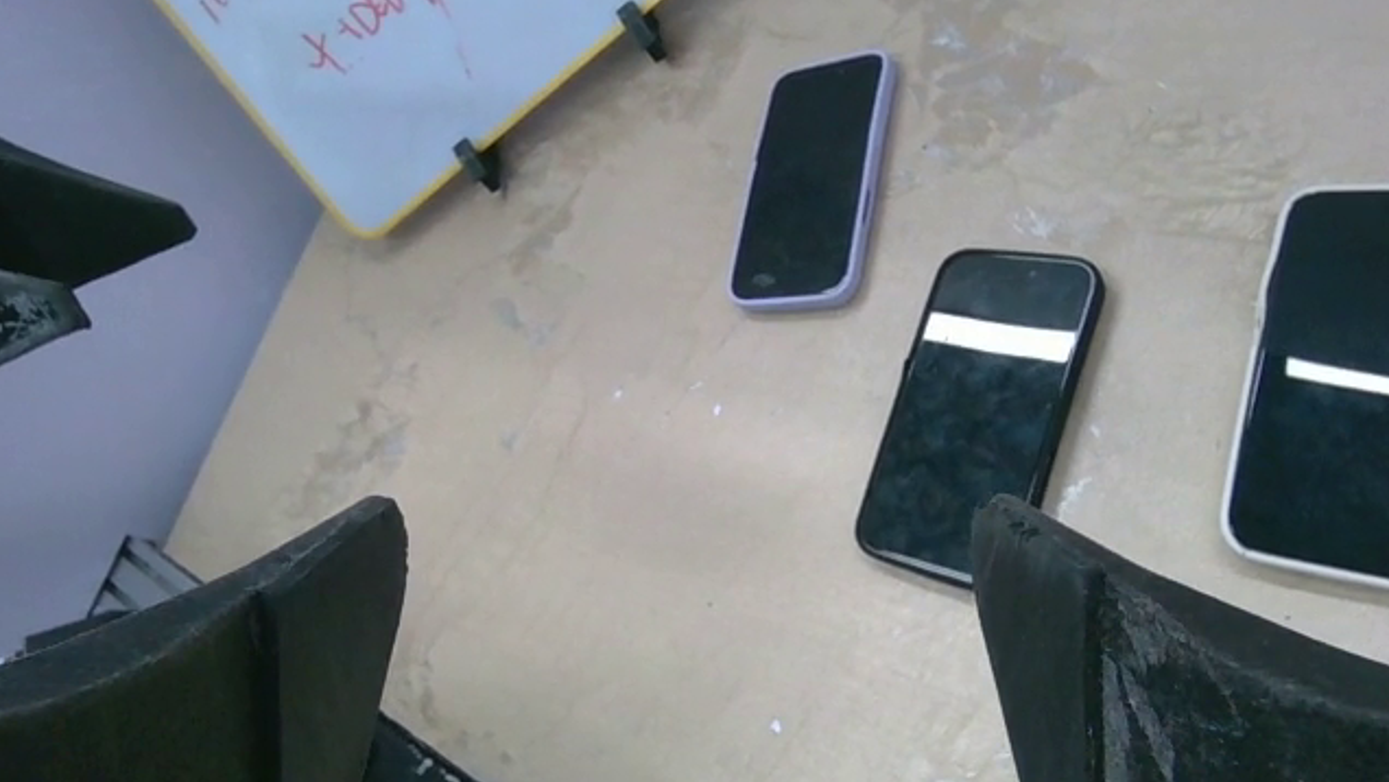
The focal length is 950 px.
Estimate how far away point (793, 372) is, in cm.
48.6
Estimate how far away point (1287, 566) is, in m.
0.330
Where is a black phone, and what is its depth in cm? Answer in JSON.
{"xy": [979, 413], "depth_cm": 41.1}
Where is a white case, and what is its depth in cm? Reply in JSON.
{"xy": [1376, 385], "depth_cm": 33.3}
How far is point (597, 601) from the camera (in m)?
0.506
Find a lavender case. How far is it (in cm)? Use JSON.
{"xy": [813, 178], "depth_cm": 50.7}
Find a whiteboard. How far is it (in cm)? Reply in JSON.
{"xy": [411, 9], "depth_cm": 63.4}
